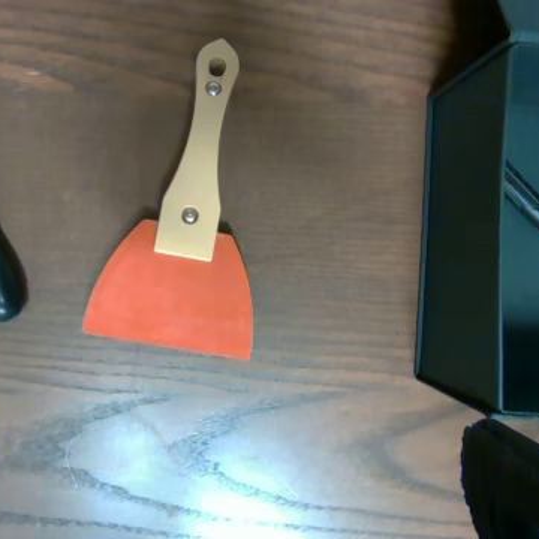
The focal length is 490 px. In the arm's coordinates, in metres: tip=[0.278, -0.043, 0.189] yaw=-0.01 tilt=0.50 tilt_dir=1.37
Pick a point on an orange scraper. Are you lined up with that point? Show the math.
Orange scraper: pixel (171, 300)
Spot straight below the gripper: (193, 339)
Offset right in the picture ≈ -0.013 m
Offset up in the picture ≈ 0.023 m
Picture right, in the arm's axes = (cos(yaw), sin(yaw)) = (cos(-0.01), sin(-0.01)) = (1.000, -0.010)
Picture up, in the arm's axes = (-sin(yaw), cos(yaw)) = (0.010, 1.000)
Move = offset right * picture right + offset up * picture up = -0.013 * (1.000, -0.010) + 0.023 * (0.010, 1.000) = (-0.013, 0.023) m
New position = tip + move = (0.278, -0.043) + (-0.013, 0.023) = (0.265, -0.020) m
Length of the move = sqrt((-0.013)^2 + 0.023^2) = 0.026 m
Lined up (within 0.02 m)? 0.026 >= 0.02, so no
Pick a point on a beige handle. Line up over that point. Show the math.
Beige handle: pixel (190, 201)
Spot straight below the gripper: (193, 339)
Offset right in the picture ≈ -0.004 m
Offset up in the picture ≈ 0.079 m
Picture right, in the arm's axes = (cos(yaw), sin(yaw)) = (cos(-0.01), sin(-0.01)) = (1.000, -0.010)
Picture up, in the arm's axes = (-sin(yaw), cos(yaw)) = (0.010, 1.000)
Move = offset right * picture right + offset up * picture up = -0.004 * (1.000, -0.010) + 0.079 * (0.010, 1.000) = (-0.003, 0.079) m
New position = tip + move = (0.278, -0.043) + (-0.003, 0.079) = (0.275, 0.036) m
Length of the move = sqrt((-0.003)^2 + 0.079^2) = 0.079 m
Lined up to begin with (within 0.02 m)? 0.079 >= 0.02, so no
